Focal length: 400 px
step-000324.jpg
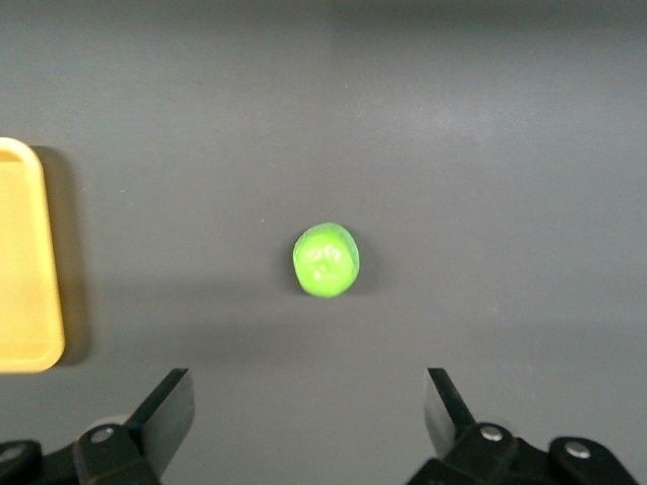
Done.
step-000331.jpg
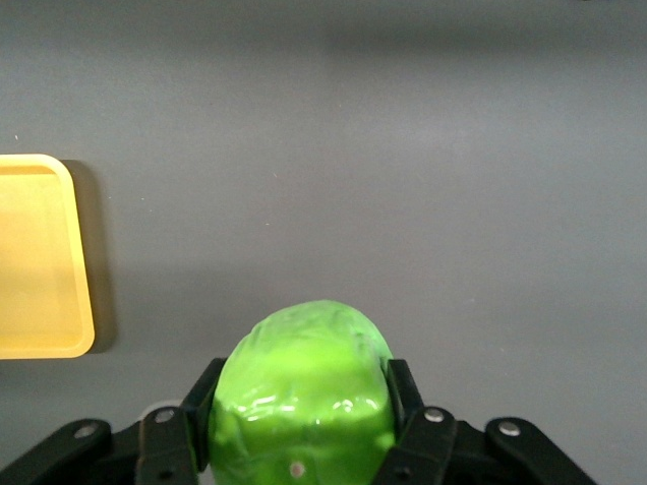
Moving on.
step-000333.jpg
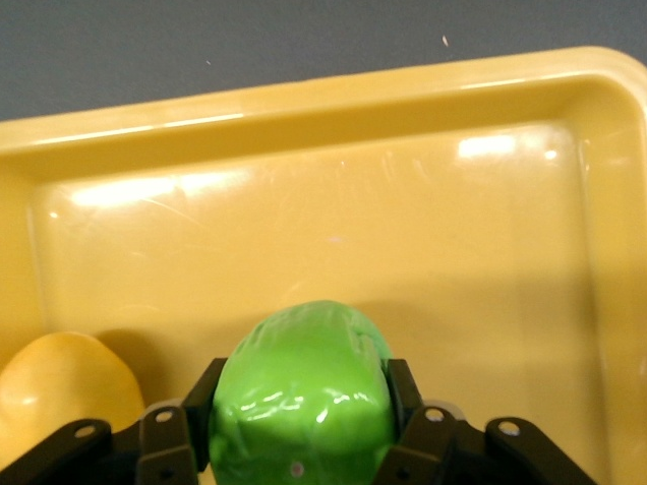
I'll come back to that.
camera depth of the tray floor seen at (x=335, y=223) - 20cm
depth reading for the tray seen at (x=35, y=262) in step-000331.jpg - 53cm
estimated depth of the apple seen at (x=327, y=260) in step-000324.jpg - 39cm
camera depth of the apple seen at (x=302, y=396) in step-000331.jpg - 12cm
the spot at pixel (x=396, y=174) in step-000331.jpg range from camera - 50cm
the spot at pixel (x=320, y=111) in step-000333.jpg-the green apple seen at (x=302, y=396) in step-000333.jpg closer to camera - the green apple seen at (x=302, y=396) in step-000333.jpg
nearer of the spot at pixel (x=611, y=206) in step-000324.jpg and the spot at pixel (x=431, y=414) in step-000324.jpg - the spot at pixel (x=431, y=414) in step-000324.jpg
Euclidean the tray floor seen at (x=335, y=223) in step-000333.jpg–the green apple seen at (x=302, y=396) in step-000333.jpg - 10cm
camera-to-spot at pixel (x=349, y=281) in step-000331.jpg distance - 53cm
